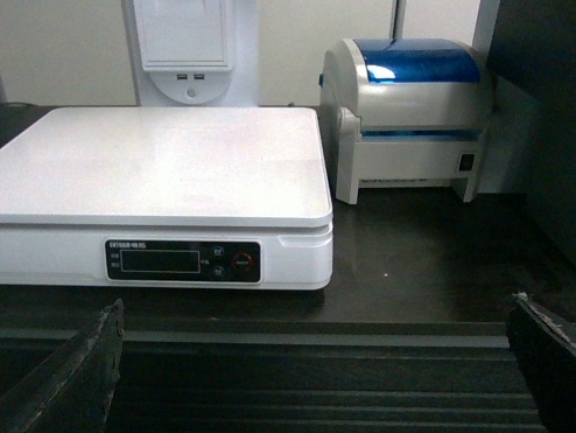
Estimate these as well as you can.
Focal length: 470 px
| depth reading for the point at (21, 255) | 397mm |
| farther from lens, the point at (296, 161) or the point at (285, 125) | the point at (285, 125) |
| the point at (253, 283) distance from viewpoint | 403mm |
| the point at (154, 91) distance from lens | 687mm |
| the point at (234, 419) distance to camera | 467mm |
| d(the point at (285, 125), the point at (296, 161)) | 105mm |
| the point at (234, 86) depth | 685mm |
